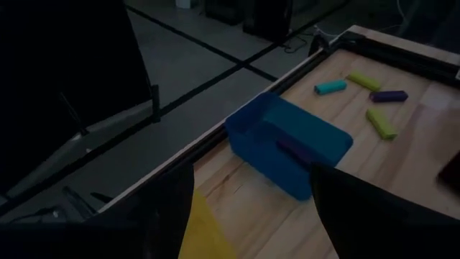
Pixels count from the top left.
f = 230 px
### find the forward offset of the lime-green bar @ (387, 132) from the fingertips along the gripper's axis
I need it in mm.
324 mm

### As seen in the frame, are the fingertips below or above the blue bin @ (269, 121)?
below

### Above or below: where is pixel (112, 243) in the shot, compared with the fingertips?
below

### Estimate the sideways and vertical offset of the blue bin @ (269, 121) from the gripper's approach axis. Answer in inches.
2.6 in to the right, 3.5 in down

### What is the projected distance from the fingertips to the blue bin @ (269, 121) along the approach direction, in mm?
366 mm

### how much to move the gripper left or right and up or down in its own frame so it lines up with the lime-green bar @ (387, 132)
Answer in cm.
29.0 cm to the right, 9.9 cm down

